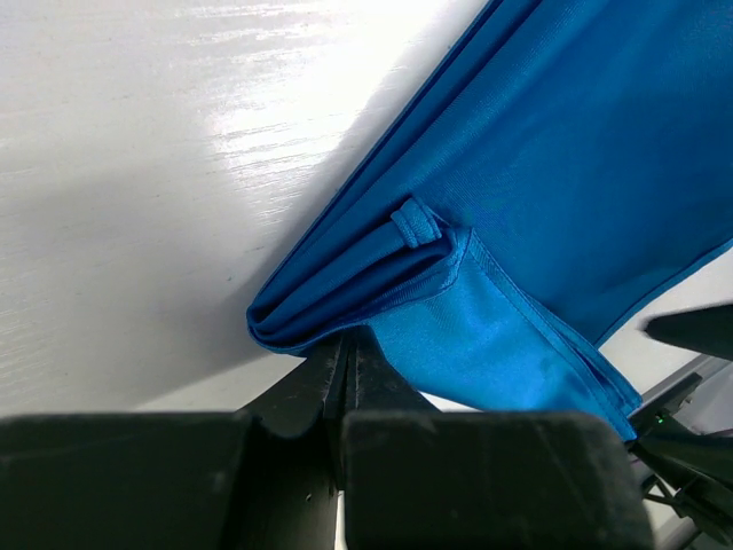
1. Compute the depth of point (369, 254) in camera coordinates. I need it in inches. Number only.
5.0
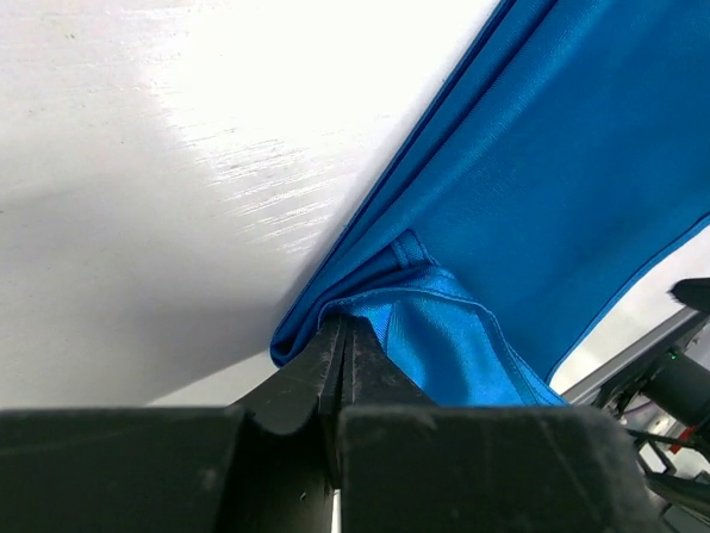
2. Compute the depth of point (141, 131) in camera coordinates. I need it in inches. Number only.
3.5
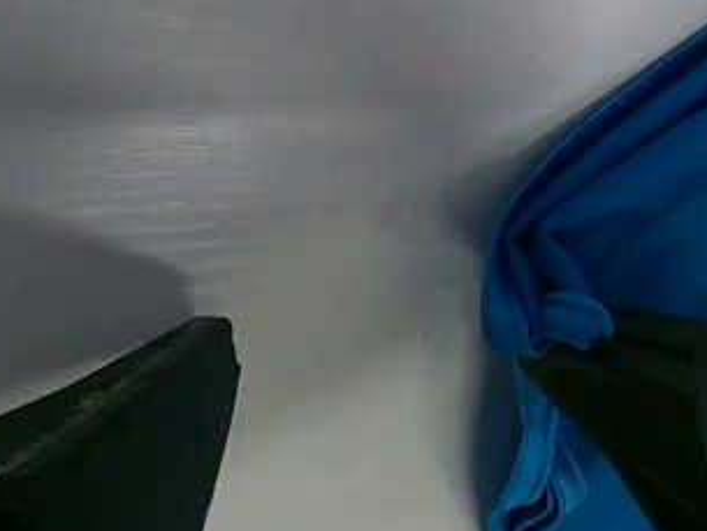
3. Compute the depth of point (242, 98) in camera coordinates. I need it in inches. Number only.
5.5
